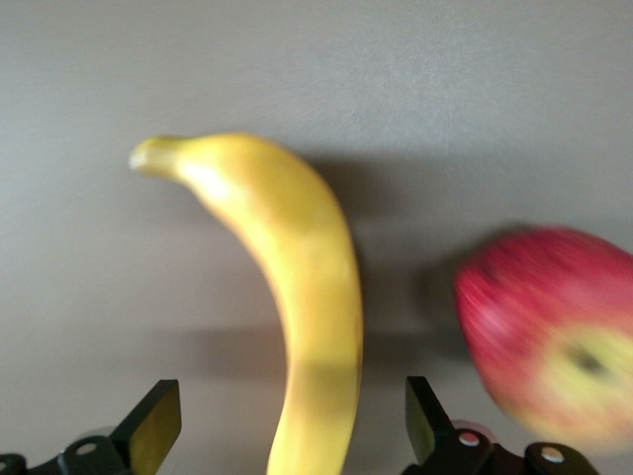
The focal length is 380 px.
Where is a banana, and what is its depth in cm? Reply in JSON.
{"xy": [297, 297], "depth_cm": 14.1}
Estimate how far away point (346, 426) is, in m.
0.152
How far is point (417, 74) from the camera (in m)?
0.152
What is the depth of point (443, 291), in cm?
17.1
